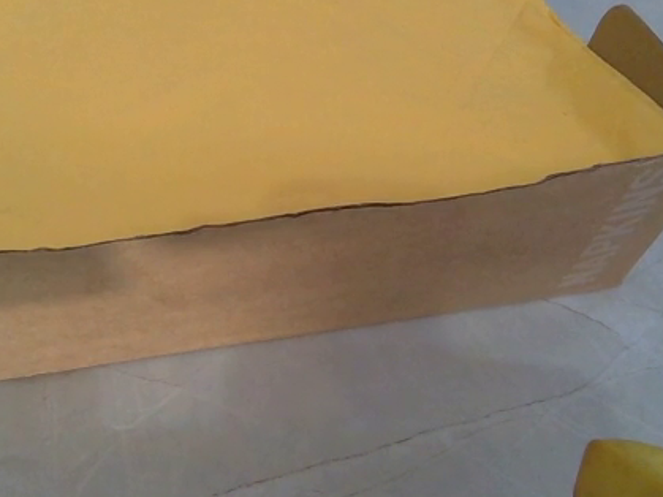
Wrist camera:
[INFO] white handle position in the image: Not found
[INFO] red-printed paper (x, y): Can't see any red-printed paper
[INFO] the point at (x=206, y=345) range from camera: 15.9 centimetres
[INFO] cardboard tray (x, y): (x=234, y=295)
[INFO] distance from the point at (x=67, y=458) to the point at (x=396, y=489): 7.8 centimetres
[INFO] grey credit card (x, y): Can't see any grey credit card
